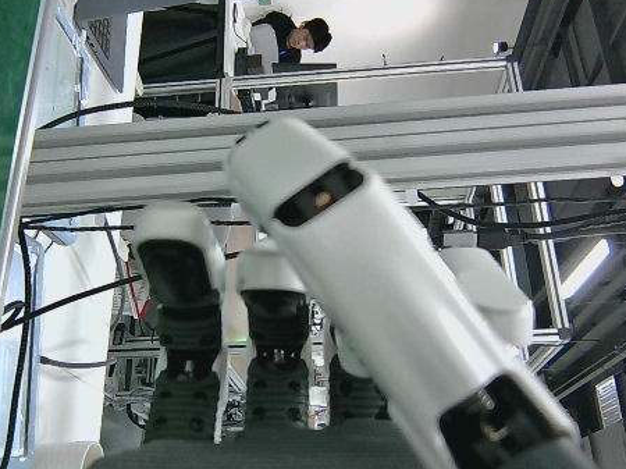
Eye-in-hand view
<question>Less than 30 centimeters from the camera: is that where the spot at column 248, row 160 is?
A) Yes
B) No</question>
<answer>A)</answer>
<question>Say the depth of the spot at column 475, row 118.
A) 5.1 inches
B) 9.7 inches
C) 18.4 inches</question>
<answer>C)</answer>
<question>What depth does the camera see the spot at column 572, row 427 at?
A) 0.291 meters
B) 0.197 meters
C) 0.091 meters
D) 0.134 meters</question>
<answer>C)</answer>
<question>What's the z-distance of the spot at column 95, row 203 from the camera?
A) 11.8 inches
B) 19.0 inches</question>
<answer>B)</answer>
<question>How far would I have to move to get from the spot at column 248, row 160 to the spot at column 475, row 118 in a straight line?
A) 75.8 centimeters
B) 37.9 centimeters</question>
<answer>B)</answer>
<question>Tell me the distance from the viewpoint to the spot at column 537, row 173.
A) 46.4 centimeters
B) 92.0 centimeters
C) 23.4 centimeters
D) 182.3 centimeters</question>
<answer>A)</answer>
